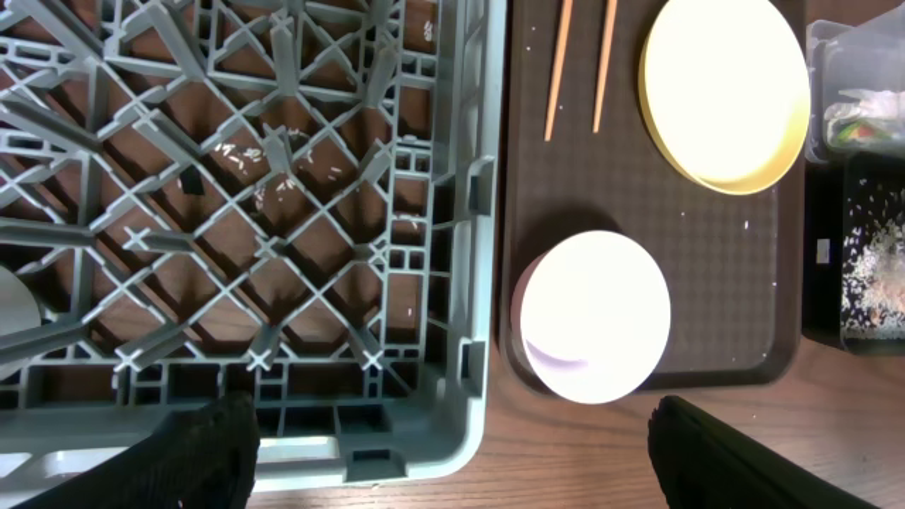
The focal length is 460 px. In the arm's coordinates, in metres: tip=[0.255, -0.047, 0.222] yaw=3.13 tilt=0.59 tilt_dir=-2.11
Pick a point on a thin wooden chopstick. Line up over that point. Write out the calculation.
Thin wooden chopstick: pixel (608, 44)
Where the gripper would land: (349, 319)
Error right in the image ≈ 0.200 m
Error up in the image ≈ 0.218 m
Image right, in the arm's axes = (cos(yaw), sin(yaw)) = (cos(3.13), sin(3.13)) = (-1.000, 0.012)
Image up, in the arm's axes = (-sin(yaw), cos(yaw)) = (-0.012, -1.000)
Move = error right × image right + error up × image up = 0.200 × (-1.000, 0.012) + 0.218 × (-0.012, -1.000) = (-0.203, -0.216) m
Target = tip + move = (0.255, -0.047) + (-0.203, -0.216) = (0.052, -0.263) m
Length of the move = √((-0.203)² + (-0.216)²) = 0.296 m
Lined up to begin with (within 0.02 m)? 0.296 ≥ 0.02, so no
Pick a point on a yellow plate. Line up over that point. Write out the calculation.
Yellow plate: pixel (724, 85)
Where the gripper would land: (349, 319)
Error right in the image ≈ 0.326 m
Error up in the image ≈ 0.204 m
Image right, in the arm's axes = (cos(yaw), sin(yaw)) = (cos(3.13), sin(3.13)) = (-1.000, 0.012)
Image up, in the arm's axes = (-sin(yaw), cos(yaw)) = (-0.012, -1.000)
Move = error right × image right + error up × image up = 0.326 × (-1.000, 0.012) + 0.204 × (-0.012, -1.000) = (-0.328, -0.200) m
Target = tip + move = (0.255, -0.047) + (-0.328, -0.200) = (-0.073, -0.247) m
Length of the move = √((-0.328)² + (-0.200)²) = 0.384 m
Lined up to begin with (within 0.02 m)? 0.384 ≥ 0.02, so no
